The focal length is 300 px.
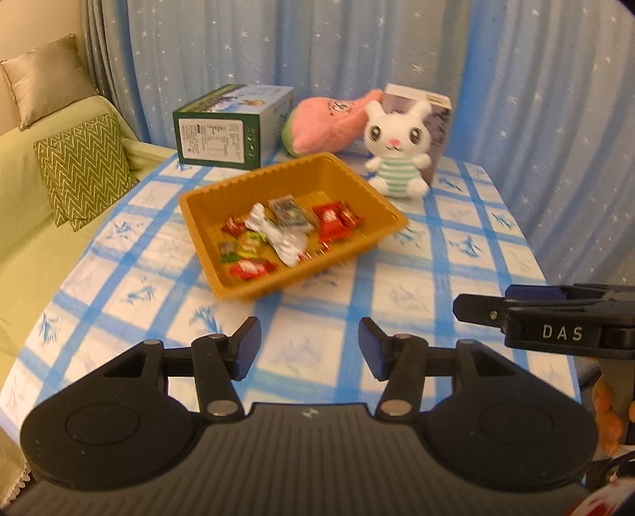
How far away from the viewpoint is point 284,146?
2.242ft

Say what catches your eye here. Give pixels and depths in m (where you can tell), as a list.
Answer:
- white bunny plush (399, 151): 0.489 m
- silver wrapper (280, 238): 0.420 m
- green box (222, 139): 0.558 m
- red candy (250, 269): 0.359 m
- yellow-orange tray (201, 226)
- pink plush (330, 119): 0.576 m

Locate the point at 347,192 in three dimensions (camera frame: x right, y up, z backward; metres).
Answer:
(0.061, 0.096, -0.482)

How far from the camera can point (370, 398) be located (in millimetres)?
287

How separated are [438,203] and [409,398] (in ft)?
1.835

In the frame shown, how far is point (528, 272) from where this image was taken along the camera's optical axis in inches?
16.60

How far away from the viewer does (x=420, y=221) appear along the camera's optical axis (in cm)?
50.2

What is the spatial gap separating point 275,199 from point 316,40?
52.7 cm

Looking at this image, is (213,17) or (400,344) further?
(213,17)

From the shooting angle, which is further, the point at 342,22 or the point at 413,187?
the point at 342,22

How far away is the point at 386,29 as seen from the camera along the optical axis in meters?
0.599

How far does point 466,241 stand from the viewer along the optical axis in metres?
0.470

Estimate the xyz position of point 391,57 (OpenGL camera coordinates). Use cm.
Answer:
(20.6, 49.2, -61.9)

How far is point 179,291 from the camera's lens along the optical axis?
0.373 meters

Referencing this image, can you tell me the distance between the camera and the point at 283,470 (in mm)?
43

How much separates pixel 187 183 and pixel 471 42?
30.21 inches

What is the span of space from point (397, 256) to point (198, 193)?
318 millimetres

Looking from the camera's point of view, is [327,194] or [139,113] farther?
[139,113]
